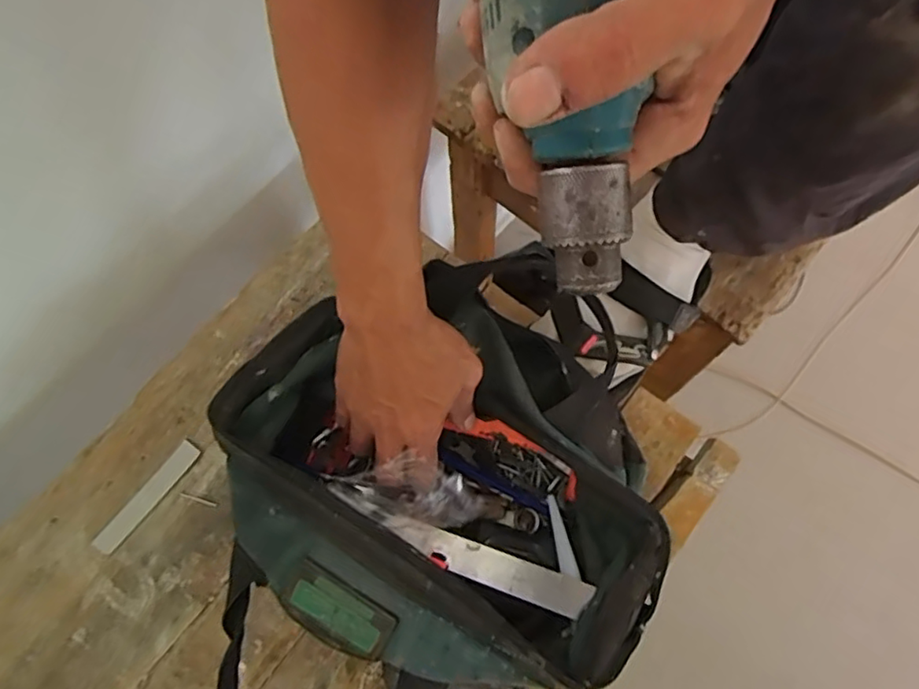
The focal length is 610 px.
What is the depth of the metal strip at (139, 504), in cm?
53.3
